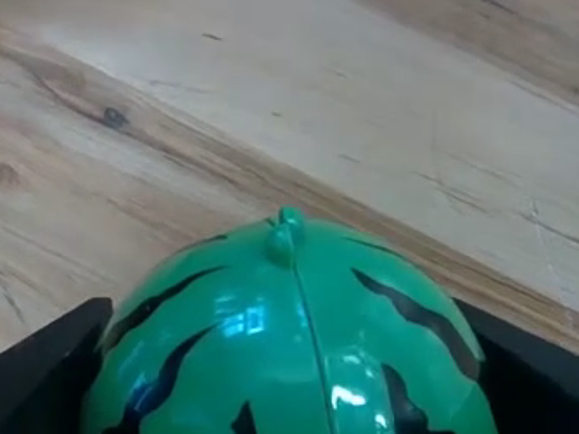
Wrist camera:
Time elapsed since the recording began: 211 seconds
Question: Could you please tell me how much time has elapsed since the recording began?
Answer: 211 seconds

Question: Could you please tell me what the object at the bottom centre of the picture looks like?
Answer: A shiny, rounded green object with dark stripes

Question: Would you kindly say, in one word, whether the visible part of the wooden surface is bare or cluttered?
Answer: Bare

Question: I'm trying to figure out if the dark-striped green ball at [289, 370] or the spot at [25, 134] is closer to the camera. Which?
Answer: dark-striped green ball at [289, 370]

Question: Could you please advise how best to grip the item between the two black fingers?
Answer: Gently and evenly from both sides

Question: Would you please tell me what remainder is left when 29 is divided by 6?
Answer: Dividing 29 by 6 leaves a remainder of 5.

